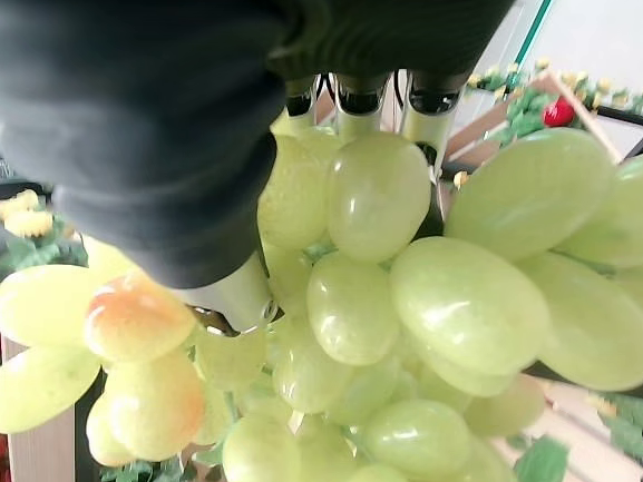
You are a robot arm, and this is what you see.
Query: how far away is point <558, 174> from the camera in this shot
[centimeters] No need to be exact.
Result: 8 centimeters
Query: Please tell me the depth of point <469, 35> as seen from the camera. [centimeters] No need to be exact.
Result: 7 centimeters
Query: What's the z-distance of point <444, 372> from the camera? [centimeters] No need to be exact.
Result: 9 centimeters
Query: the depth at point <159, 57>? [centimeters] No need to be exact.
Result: 4 centimeters
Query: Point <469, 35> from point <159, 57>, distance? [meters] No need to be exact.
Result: 0.06 meters
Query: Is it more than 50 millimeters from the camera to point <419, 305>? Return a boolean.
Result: true
